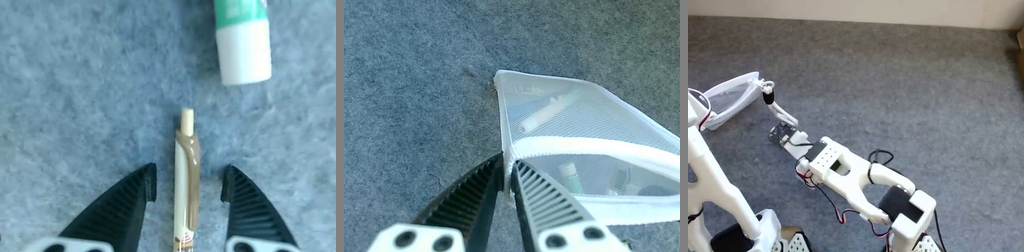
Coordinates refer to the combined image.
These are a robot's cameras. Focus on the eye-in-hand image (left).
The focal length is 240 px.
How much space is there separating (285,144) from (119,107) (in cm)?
8.3

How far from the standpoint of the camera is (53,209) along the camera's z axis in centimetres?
12.8

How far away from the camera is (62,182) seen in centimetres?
12.4

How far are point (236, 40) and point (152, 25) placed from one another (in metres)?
0.04

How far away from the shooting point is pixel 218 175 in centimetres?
12.2

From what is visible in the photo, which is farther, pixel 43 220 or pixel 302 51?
pixel 43 220

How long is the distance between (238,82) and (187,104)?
28 millimetres

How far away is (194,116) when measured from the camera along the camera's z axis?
4.48 inches

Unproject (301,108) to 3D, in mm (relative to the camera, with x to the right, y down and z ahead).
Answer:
(60, -8, 112)

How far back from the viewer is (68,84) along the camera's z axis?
11.1cm

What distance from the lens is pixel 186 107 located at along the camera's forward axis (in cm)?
11.3

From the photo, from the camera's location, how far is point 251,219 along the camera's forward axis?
8.7 cm

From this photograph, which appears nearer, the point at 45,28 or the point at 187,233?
the point at 45,28

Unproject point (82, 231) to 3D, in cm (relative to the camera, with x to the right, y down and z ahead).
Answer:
(-3.1, 3.6, 8.1)

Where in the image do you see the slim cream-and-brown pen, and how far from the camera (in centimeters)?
(186,157), 11.4 centimeters

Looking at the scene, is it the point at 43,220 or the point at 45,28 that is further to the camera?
the point at 43,220

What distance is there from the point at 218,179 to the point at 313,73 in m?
0.07

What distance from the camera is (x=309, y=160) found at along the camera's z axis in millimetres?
119

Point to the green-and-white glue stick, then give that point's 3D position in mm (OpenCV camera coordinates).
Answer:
[242,42], at (26, -31, 89)
